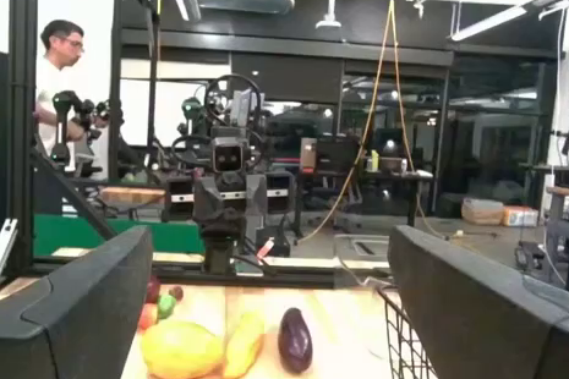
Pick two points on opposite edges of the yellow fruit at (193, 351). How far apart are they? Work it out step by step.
Real span ≈ 9.0 cm
Endpoints: (142, 351), (222, 351)
Apparent span = 222 - 142 = 80 px
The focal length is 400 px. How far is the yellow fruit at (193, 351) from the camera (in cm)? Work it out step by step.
Distance = focal length * real span / apparent span = 400 * 9.0 / 80 = 45.0 cm
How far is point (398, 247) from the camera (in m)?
0.11
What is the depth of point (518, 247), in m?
3.93
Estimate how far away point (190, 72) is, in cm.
462.0
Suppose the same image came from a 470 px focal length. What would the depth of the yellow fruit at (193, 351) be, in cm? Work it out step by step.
Distance = focal length * real span / apparent span = 470 * 9.0 / 80 = 52.9 cm
